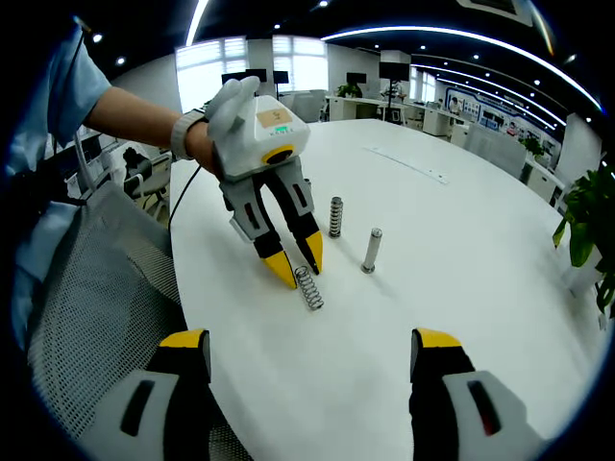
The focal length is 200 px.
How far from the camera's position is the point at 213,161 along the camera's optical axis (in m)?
0.172

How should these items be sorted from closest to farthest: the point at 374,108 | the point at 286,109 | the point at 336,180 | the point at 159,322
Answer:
the point at 286,109 → the point at 159,322 → the point at 336,180 → the point at 374,108

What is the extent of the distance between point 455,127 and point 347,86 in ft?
8.519

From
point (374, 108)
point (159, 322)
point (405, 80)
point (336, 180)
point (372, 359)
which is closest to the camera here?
point (372, 359)

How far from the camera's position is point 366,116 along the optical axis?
3.511 m

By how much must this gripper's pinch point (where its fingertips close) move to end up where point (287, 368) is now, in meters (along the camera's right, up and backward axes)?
(-0.025, -0.057, -0.032)

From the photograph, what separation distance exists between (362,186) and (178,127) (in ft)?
1.127

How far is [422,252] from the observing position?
0.258 meters

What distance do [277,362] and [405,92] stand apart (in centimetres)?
544.6

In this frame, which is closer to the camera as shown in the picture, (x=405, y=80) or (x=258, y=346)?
(x=258, y=346)

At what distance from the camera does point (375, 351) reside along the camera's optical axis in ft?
0.545

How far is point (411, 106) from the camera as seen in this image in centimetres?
348.7

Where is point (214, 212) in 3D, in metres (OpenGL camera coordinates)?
(-0.180, 0.048, -0.347)

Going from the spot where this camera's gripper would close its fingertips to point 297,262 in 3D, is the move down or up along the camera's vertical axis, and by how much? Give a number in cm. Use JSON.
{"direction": "up", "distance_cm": 3.1}

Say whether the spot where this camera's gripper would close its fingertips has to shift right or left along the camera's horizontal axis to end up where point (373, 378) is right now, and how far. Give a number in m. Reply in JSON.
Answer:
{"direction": "right", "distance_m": 0.052}

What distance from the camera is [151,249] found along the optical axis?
10.87 inches

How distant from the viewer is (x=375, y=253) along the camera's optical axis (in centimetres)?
21.8

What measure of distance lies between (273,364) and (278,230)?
0.625 feet

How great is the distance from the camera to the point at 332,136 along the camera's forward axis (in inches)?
27.87

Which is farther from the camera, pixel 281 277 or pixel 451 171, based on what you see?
pixel 451 171

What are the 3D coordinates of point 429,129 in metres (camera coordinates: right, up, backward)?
(2.838, 2.638, -3.796)

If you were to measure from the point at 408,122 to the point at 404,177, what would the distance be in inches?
220.74

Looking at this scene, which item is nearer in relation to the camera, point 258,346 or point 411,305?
point 258,346

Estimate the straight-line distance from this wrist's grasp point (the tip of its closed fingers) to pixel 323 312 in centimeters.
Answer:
7.8

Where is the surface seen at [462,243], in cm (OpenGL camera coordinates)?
(24.7, -0.8, -26.6)

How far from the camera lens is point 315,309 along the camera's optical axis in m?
0.204

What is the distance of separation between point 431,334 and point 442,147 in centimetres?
91.9
